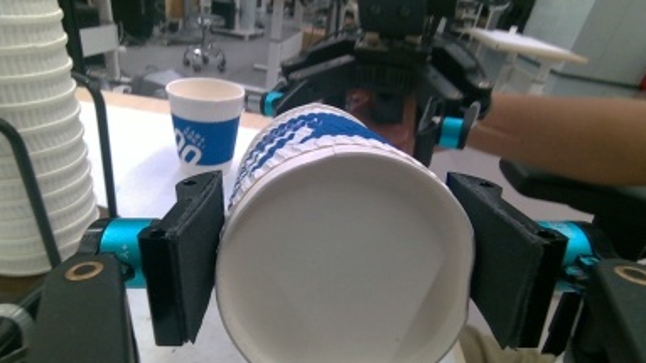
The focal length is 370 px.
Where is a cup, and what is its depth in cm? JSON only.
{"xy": [199, 102], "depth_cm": 35.0}
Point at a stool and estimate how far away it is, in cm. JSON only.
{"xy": [199, 53], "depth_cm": 323.3}
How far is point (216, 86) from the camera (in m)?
0.407
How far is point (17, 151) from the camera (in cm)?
19.2
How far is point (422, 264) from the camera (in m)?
0.083
